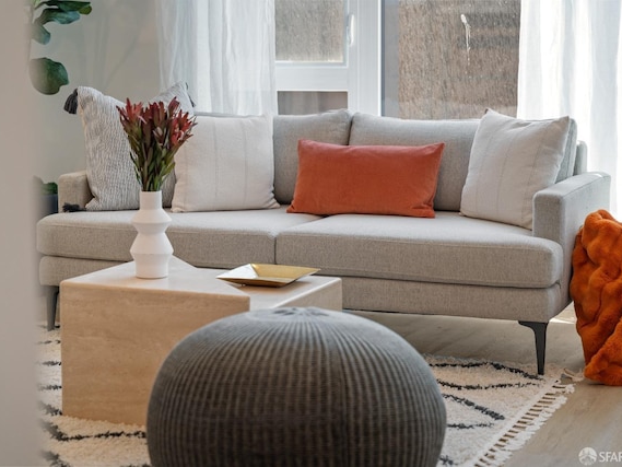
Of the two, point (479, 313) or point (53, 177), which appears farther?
point (53, 177)

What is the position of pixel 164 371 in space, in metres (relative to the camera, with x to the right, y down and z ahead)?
(-0.29, 0.27, 1.88)

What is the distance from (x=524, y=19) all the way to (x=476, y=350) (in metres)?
1.61

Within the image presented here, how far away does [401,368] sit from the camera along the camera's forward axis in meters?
1.85

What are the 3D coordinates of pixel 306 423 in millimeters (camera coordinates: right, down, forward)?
(-8, 338, 1715)

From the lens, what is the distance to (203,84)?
501cm

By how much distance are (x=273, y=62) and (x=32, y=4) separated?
3.91ft

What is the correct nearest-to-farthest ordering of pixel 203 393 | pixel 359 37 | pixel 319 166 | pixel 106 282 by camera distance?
pixel 203 393
pixel 106 282
pixel 319 166
pixel 359 37

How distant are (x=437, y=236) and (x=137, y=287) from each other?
1198 mm

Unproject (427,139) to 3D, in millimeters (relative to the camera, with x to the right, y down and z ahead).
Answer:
(485, -390, 4012)

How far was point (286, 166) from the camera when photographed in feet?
13.9

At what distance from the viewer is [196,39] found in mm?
4968

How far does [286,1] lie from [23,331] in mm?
4656

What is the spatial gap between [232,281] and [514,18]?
2405 millimetres

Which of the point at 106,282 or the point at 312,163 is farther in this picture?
the point at 312,163

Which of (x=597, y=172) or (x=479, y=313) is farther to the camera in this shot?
(x=597, y=172)

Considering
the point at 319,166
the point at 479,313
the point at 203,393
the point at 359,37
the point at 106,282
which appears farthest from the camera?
the point at 359,37

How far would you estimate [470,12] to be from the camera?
4.58 m

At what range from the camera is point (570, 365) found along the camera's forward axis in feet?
11.1

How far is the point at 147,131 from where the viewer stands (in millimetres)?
2697

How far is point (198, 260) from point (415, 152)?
0.97m

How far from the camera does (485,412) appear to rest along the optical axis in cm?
283

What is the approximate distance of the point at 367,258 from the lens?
11.3ft
